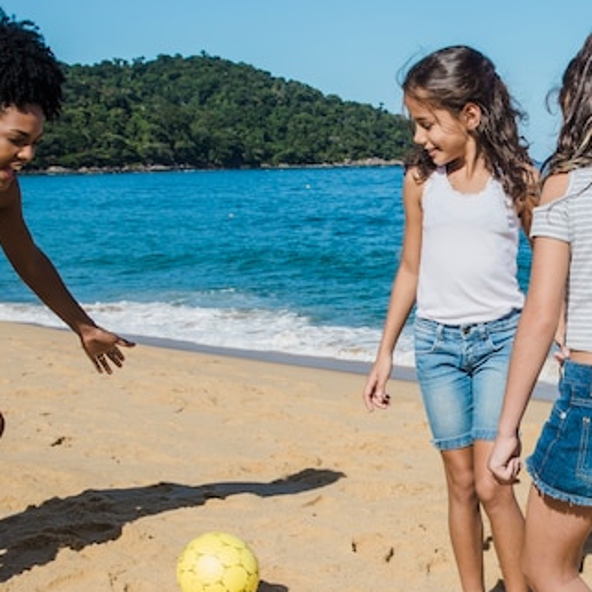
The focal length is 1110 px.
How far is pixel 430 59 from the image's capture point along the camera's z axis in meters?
3.70

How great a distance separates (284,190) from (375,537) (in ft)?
235

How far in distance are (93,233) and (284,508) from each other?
32937 mm

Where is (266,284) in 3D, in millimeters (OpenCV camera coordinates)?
(-578, -210, 21614)

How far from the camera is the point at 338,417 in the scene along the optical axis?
7.64 m

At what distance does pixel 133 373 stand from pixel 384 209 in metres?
39.9

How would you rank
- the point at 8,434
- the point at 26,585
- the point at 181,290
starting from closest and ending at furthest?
the point at 26,585 < the point at 8,434 < the point at 181,290

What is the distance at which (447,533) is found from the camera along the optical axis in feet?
16.8

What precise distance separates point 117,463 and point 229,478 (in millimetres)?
711

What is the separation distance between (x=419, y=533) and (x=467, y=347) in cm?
162

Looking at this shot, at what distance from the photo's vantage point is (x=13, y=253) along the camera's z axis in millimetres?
4745

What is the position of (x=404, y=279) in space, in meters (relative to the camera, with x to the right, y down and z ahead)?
(0.40, -0.06, 4.10)

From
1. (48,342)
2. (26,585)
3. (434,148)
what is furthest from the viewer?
(48,342)

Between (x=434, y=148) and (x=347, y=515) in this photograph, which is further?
(x=347, y=515)

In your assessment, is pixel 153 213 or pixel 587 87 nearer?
pixel 587 87

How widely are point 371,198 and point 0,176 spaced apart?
5758cm

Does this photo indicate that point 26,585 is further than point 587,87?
Yes

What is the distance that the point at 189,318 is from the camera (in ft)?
53.8

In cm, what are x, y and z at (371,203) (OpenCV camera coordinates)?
(367, -447, 5439)

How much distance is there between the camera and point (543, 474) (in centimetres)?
296

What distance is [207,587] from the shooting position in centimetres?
410

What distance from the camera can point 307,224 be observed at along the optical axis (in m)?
39.7

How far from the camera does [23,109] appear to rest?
405 cm
